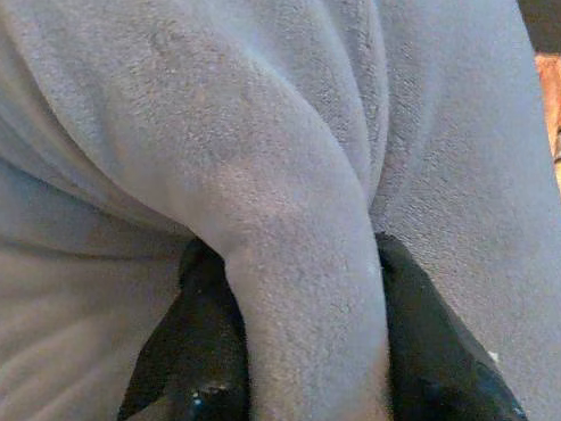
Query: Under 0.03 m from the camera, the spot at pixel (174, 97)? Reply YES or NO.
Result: NO.
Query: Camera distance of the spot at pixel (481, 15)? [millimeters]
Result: Looks like 115 mm.
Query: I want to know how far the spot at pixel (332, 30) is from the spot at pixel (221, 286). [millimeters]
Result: Just about 52 mm.
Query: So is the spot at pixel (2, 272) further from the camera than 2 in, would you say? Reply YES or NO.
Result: YES.
